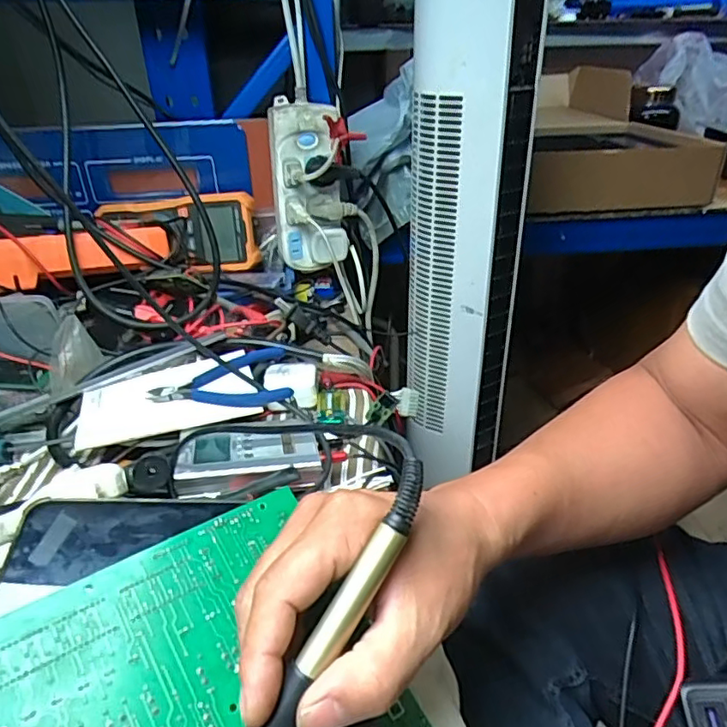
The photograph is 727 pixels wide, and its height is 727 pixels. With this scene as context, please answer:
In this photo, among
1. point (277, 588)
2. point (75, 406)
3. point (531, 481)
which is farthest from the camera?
point (75, 406)

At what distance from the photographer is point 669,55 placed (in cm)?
117.5

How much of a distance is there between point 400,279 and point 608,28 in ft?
2.398

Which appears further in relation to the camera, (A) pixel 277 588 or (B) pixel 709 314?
(B) pixel 709 314

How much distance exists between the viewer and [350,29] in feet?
3.275

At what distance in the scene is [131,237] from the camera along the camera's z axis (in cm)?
54.5

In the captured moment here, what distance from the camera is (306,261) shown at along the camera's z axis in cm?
70.7

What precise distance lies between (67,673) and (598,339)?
56.99 inches

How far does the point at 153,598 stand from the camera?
0.950ft

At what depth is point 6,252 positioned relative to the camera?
1.673ft

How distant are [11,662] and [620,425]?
1.126ft

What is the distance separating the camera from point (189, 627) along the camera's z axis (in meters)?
0.287

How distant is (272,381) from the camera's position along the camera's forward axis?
1.791 feet

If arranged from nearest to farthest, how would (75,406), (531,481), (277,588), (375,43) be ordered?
(277,588) < (531,481) < (75,406) < (375,43)

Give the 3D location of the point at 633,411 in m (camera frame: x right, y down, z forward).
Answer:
(0.170, 0.031, 0.373)

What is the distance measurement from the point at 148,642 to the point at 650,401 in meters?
0.320

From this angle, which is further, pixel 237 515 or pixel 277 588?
pixel 237 515

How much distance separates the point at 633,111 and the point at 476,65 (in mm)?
604

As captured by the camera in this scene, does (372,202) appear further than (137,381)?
Yes

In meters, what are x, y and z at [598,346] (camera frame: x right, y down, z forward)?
(0.610, -0.043, 1.531)

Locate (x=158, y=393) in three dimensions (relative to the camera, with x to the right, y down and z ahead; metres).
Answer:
(-0.171, 0.025, 0.492)

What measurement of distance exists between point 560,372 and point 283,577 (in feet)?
4.515

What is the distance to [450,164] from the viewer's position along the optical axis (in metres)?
0.682
